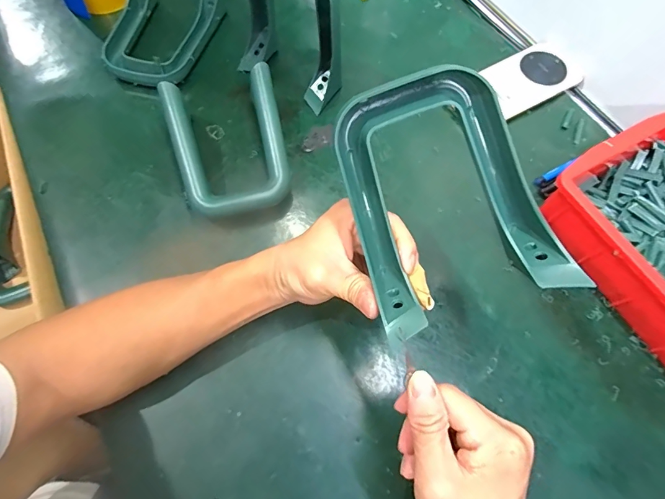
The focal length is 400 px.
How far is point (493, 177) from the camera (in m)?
0.248
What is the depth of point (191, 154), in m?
0.402
